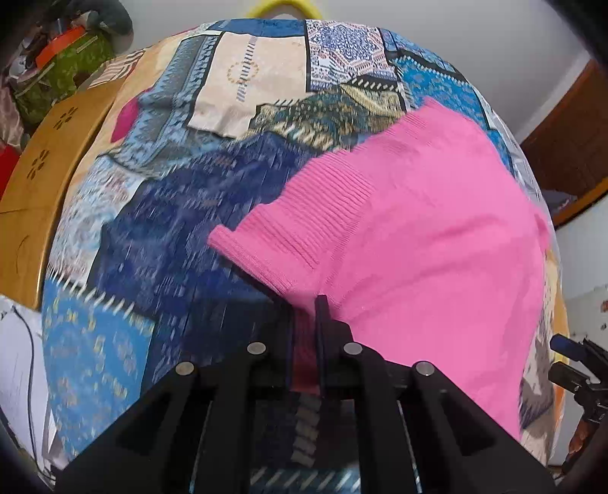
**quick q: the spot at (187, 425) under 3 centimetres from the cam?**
no

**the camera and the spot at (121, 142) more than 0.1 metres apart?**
yes

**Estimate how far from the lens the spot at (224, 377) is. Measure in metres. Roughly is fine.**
0.06 metres

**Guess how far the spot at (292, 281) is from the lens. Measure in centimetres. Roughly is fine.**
12 centimetres

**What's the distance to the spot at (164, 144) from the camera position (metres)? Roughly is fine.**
0.23 metres

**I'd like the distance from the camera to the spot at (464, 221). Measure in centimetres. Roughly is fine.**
15 centimetres

